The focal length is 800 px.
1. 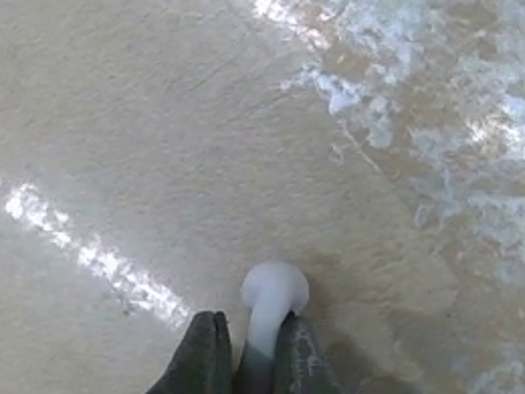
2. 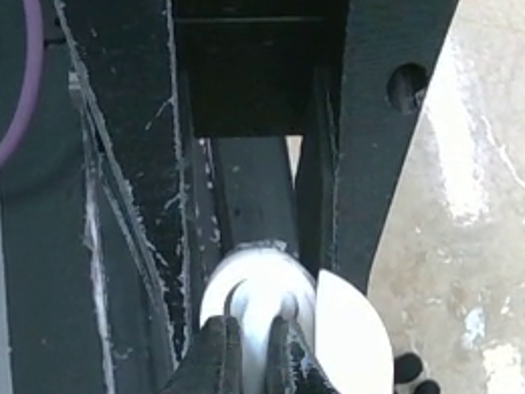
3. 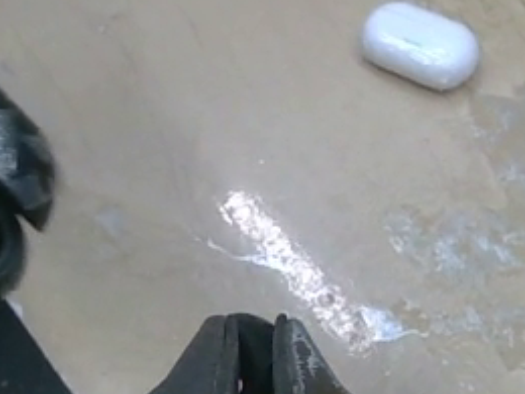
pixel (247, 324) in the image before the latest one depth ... 0.14 metres
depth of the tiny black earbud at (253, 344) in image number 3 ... 0.14 metres
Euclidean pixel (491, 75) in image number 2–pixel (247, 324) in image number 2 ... 0.30 metres
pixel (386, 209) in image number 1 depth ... 0.16 metres
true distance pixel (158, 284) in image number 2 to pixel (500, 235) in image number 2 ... 0.26 metres
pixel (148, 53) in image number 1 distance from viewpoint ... 0.17 metres
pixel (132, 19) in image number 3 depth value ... 0.51 metres
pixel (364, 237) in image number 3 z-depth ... 0.41 metres
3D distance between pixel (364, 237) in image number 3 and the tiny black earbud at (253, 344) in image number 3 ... 0.28 metres
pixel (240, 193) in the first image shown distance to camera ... 0.16 metres
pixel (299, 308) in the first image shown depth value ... 0.16 metres
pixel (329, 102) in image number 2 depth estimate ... 0.16 metres
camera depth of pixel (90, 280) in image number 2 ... 0.39 metres
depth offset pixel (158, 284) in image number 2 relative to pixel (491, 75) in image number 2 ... -0.24 metres
